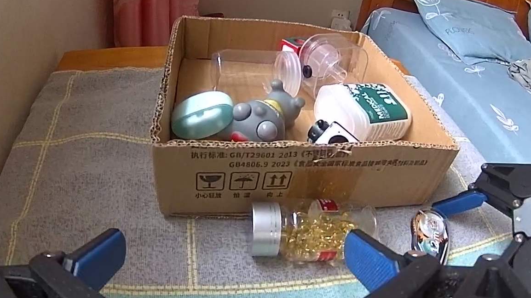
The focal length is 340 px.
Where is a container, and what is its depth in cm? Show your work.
Location: (303, 229)
Edge pixels: (313, 199), (313, 261)
Apparent size = 261 - 199 = 62 px
Actual size ≈ 4.5 cm
Distance from the camera = focal length * actual size / apparent size = 340 * 4.5 / 62 = 24.7 cm
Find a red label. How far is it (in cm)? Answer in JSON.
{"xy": [326, 204], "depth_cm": 23.8}
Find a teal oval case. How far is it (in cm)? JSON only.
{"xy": [201, 115], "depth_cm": 29.6}
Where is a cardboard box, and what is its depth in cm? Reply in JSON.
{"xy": [199, 177], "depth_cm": 23.7}
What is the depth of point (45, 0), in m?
0.39
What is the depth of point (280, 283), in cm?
23.6
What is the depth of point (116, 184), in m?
0.28
